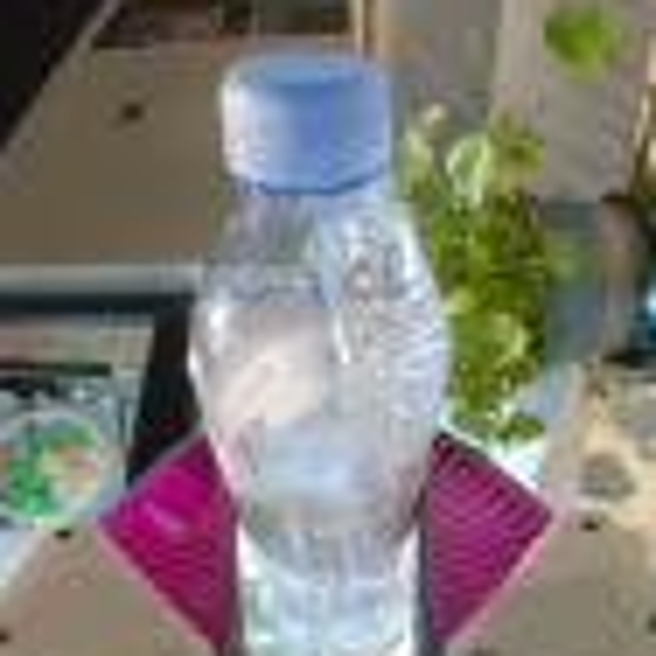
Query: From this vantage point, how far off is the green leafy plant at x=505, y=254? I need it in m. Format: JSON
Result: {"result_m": 0.41}
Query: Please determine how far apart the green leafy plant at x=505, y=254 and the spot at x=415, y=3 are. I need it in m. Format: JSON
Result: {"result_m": 1.02}
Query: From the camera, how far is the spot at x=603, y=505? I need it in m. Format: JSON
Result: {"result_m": 0.48}
